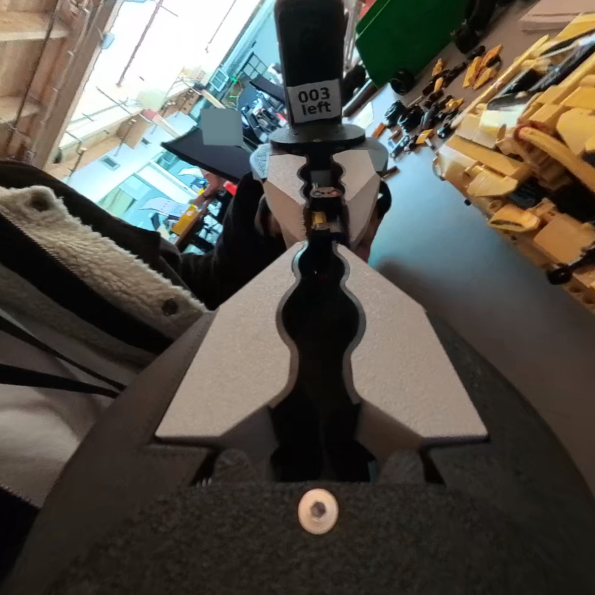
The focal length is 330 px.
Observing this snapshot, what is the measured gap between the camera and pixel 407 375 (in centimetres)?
7.5

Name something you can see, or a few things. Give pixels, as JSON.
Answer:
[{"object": "car", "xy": [592, 165]}]

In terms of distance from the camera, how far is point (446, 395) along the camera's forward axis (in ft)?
0.229

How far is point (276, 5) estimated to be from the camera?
0.200m

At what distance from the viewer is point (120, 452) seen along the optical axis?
66 mm

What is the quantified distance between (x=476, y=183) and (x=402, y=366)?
0.439 ft

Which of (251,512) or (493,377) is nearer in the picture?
(251,512)

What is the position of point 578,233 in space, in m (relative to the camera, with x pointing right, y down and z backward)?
(0.104, -0.024, -0.113)

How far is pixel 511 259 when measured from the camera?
0.584 ft

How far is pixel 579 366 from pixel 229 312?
5.45 inches

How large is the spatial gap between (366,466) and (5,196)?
349mm

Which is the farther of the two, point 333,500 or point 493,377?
point 493,377

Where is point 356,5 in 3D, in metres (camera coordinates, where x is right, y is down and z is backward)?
(0.159, -0.771, -0.830)

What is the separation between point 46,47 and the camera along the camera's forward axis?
428.4 centimetres

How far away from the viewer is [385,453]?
7.1 cm

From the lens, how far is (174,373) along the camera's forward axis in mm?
80

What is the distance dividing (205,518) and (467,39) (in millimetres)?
515
